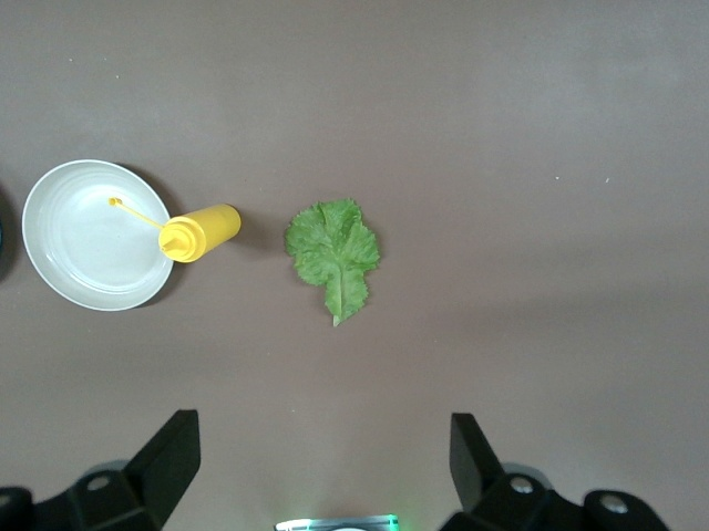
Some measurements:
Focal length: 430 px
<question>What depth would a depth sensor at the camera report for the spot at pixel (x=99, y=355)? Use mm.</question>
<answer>617</answer>
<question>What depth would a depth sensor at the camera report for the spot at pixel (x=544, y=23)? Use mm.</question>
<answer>509</answer>
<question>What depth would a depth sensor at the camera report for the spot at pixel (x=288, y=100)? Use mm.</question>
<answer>533</answer>
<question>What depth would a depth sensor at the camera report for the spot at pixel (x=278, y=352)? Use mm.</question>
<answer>612</answer>
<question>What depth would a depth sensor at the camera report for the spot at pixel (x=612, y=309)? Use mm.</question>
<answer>590</answer>
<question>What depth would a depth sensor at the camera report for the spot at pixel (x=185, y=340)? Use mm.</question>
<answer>610</answer>
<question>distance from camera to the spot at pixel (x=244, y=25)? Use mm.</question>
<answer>514</answer>
